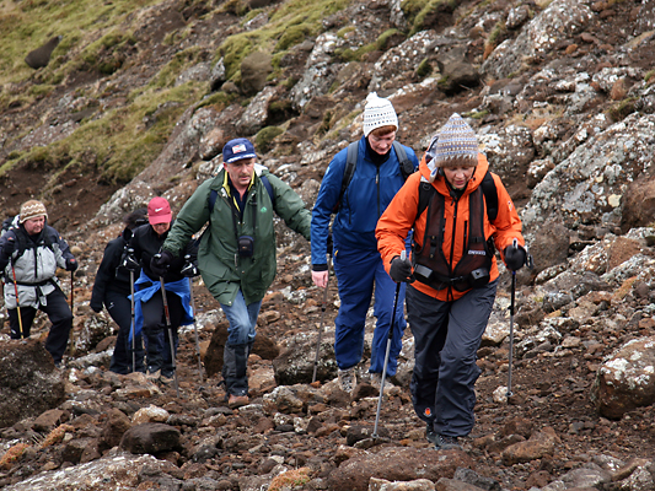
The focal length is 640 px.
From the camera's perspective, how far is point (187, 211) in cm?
767

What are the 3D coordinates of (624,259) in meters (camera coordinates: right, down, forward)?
(4.40, 0.21, 9.42)

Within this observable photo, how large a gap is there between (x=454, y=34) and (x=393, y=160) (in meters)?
14.5

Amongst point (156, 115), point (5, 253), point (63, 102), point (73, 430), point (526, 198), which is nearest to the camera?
point (73, 430)

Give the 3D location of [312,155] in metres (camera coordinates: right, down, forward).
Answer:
(-0.43, -2.65, 18.75)

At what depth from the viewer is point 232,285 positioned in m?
7.73

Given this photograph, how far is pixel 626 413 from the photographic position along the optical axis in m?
5.65

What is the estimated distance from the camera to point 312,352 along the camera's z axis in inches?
354

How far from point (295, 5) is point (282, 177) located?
18468 mm

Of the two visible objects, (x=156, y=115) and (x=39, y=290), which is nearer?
(x=39, y=290)

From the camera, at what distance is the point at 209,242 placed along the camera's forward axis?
7.86 metres

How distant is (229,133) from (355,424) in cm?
1929

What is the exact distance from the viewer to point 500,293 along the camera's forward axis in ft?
34.3

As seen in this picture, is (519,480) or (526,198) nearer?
(519,480)

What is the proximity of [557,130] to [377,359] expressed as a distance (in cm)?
780

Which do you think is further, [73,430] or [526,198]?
[526,198]

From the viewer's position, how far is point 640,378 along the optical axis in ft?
18.5

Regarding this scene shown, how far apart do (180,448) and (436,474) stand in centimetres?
268

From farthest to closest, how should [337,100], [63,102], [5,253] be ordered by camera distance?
[63,102], [337,100], [5,253]

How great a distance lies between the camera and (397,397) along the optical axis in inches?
301

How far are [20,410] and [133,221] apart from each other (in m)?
3.21

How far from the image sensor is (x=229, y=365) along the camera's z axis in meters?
7.92

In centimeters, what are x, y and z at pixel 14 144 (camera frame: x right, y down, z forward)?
(-1830, -592, 3738)
